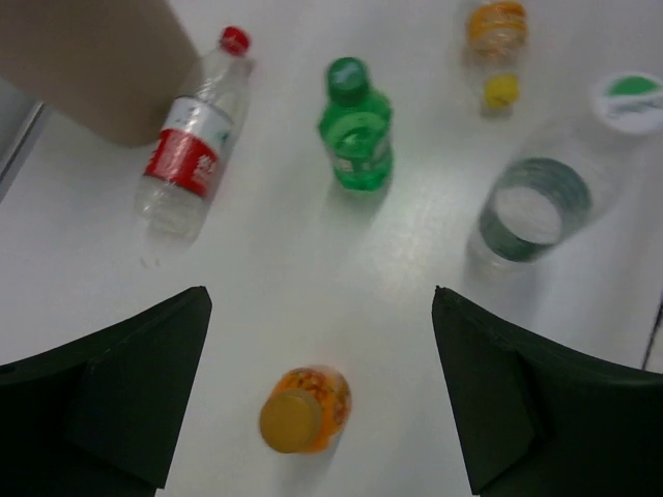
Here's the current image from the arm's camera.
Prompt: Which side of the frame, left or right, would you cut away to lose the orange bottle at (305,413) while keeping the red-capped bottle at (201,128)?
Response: Right

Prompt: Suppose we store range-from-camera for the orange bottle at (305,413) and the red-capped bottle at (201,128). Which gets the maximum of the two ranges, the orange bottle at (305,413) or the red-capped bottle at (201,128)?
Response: The red-capped bottle

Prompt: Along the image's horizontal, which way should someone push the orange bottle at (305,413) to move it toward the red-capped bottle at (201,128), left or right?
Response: Left

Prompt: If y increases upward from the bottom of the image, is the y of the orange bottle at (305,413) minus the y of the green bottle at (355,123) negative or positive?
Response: Negative

